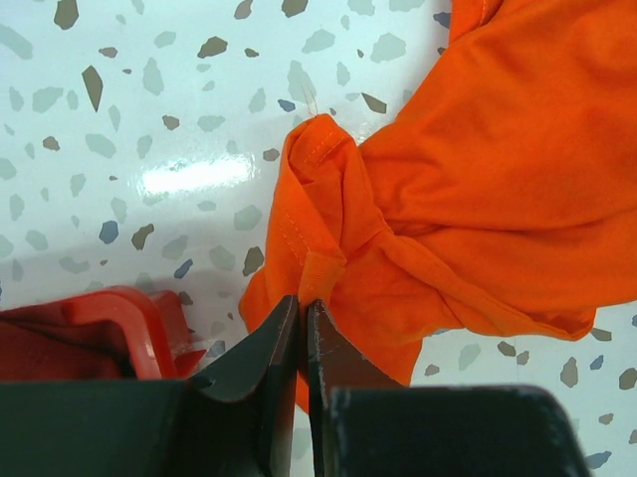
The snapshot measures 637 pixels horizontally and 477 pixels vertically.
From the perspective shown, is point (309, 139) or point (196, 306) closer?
point (309, 139)

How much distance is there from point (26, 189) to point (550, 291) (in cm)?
33.1

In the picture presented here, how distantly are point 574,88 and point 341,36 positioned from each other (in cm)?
14.1

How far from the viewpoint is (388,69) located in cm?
23.5

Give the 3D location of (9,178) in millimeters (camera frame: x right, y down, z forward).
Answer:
(-203, -41, 247)

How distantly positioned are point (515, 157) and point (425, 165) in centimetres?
5.7

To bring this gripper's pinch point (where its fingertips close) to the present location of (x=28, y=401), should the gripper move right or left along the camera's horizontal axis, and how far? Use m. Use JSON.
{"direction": "left", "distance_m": 0.017}

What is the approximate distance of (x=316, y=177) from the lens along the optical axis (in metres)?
0.217

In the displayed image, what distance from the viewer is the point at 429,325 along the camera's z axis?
22.0cm

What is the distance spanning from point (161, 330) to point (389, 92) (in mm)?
187

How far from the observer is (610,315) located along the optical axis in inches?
9.90

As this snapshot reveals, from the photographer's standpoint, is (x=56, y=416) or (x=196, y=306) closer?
(x=56, y=416)

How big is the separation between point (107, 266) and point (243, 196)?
102mm

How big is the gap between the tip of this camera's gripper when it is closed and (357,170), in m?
0.097

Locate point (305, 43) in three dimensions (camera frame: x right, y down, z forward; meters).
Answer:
(-0.012, -0.121, 0.234)

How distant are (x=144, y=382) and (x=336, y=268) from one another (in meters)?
0.119

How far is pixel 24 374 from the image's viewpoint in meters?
0.166

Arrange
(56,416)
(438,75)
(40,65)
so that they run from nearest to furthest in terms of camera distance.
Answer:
(56,416) → (438,75) → (40,65)

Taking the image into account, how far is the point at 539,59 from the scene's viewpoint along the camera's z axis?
0.221 m

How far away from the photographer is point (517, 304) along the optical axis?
223mm

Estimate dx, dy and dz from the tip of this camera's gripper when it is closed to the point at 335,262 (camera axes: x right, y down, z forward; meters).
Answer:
(0.012, -0.016, 0.001)

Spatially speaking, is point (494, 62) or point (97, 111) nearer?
point (494, 62)

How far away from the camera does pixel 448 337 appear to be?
255 mm

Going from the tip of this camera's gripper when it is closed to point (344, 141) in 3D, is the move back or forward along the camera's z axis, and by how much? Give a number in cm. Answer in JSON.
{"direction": "forward", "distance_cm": 6.8}

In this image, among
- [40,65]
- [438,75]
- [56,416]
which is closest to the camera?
[56,416]

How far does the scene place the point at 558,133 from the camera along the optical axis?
22.9 cm

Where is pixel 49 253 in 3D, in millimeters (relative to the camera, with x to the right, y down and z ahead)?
(-181, 8, 252)
